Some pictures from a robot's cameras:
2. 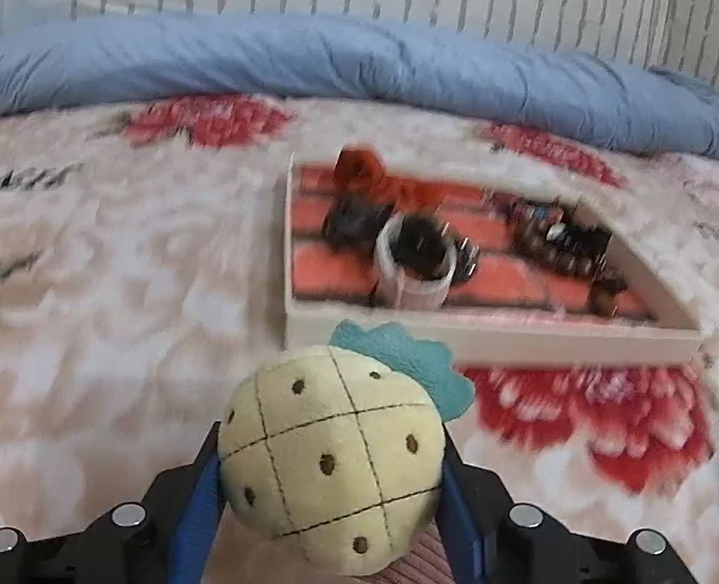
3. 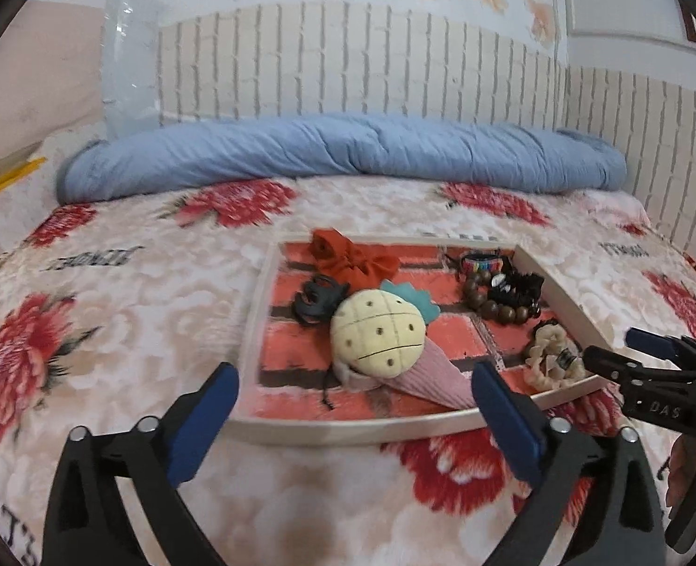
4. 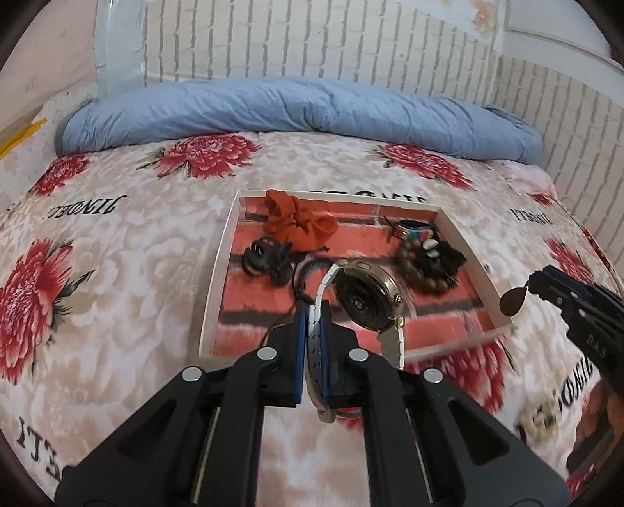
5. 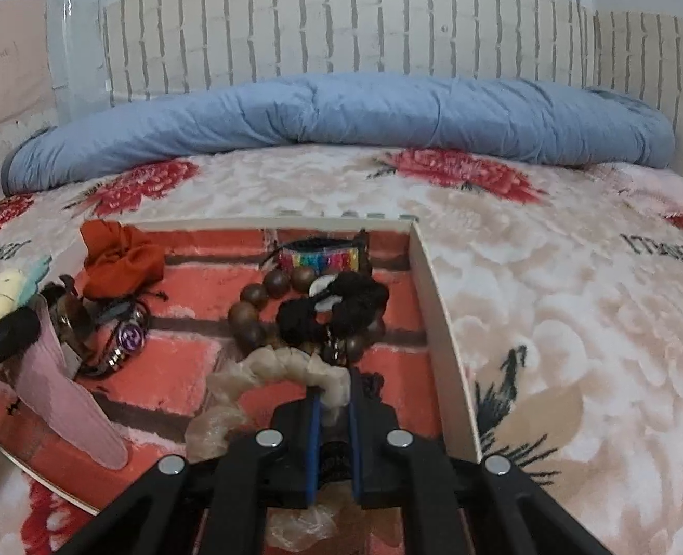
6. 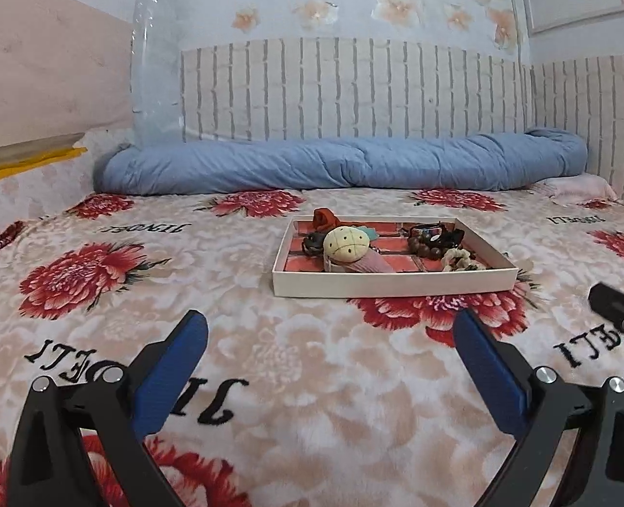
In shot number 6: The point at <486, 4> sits 37.2 inches from the camera.
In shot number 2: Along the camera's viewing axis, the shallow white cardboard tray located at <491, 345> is 9.7 inches out.
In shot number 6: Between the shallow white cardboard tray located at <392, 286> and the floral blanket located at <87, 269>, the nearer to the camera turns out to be the shallow white cardboard tray.
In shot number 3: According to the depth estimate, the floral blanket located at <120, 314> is 9.7 inches from the camera.
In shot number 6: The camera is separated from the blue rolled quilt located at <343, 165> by 35.7 inches.
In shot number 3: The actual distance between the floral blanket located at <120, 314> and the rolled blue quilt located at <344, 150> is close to 23.0 inches.
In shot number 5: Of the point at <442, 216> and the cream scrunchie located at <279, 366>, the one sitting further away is the point at <442, 216>.
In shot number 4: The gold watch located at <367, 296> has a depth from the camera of 4.9 inches.
